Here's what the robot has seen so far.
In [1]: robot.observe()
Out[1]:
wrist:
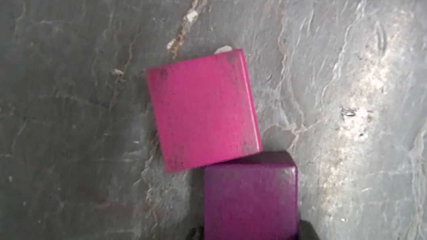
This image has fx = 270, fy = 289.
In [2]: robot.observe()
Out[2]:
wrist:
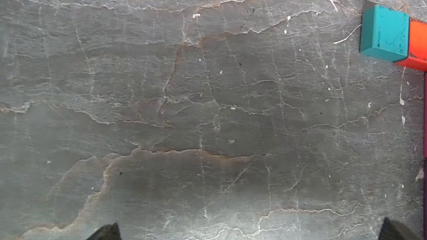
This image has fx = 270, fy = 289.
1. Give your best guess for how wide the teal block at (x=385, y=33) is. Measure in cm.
3.4 cm.
